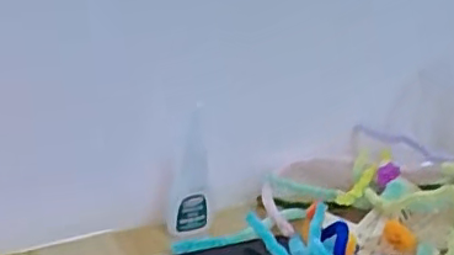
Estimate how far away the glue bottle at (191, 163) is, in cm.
43.0
